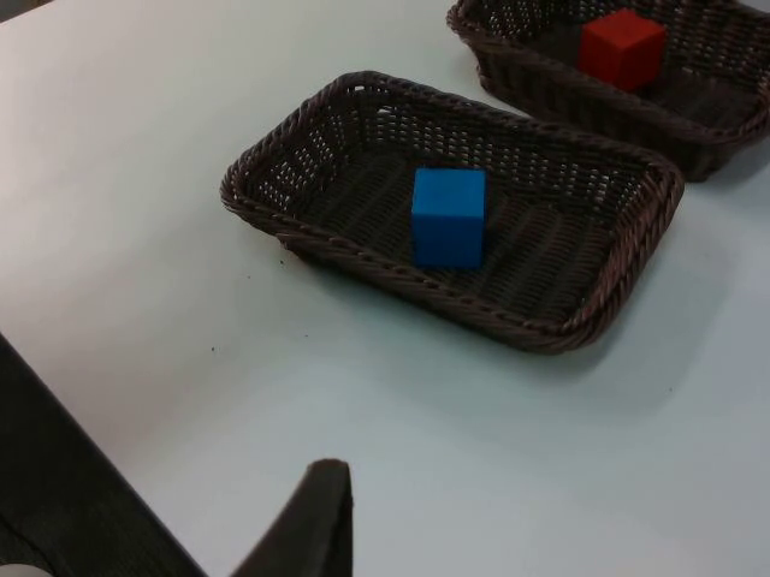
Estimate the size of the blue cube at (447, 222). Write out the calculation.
True span ≈ 6.9 cm
Opposite edges: (446, 267), (450, 168)
Span in the image = √((450 - 446)² + (267 - 168)²) = 99 px
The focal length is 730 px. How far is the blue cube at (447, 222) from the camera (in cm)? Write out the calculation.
Distance = focal length × true span / span in the image = 730 × 6.9 / 99 = 50.9 cm
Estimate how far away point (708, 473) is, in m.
0.423
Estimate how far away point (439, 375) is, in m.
0.479
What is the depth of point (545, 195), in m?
0.563
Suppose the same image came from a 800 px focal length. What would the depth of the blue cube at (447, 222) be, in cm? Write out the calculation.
Distance = focal length × true span / span in the image = 800 × 6.9 / 99 = 55.8 cm
